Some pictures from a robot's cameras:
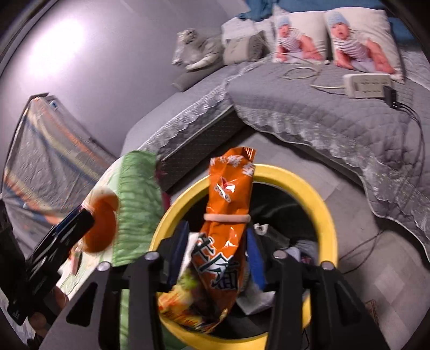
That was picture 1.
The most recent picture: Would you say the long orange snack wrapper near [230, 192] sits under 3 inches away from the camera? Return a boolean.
false

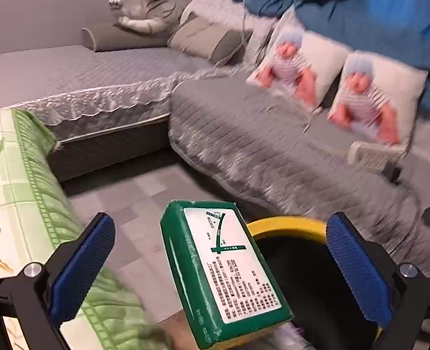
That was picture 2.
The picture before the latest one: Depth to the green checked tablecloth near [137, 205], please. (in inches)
around 16.5 inches

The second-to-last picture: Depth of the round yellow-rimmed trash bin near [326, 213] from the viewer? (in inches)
around 5.6 inches

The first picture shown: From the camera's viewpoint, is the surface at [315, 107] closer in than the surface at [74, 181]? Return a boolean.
true

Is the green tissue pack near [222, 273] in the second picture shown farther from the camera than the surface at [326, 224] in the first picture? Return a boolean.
true

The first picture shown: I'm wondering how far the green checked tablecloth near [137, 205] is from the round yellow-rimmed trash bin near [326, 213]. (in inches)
around 17.0 inches

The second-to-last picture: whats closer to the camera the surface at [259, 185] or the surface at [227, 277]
the surface at [227, 277]

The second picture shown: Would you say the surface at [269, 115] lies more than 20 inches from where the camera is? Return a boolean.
true

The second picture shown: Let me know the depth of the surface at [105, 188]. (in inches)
around 43.8 inches

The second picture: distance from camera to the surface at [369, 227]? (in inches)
around 24.8 inches

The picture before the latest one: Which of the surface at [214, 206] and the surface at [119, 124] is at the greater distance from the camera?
the surface at [119, 124]

